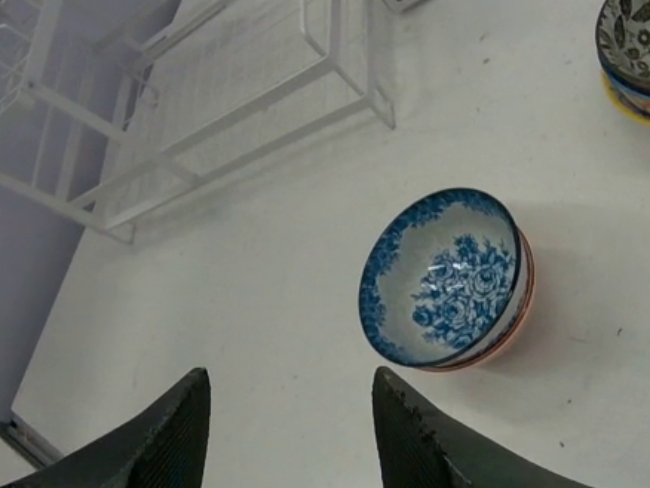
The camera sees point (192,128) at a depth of 0.76 metres.
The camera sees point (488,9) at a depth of 0.52 metres.
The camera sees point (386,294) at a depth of 0.41 metres.
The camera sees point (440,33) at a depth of 0.55 metres.
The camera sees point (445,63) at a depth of 0.53 metres.
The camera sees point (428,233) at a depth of 0.41 metres.
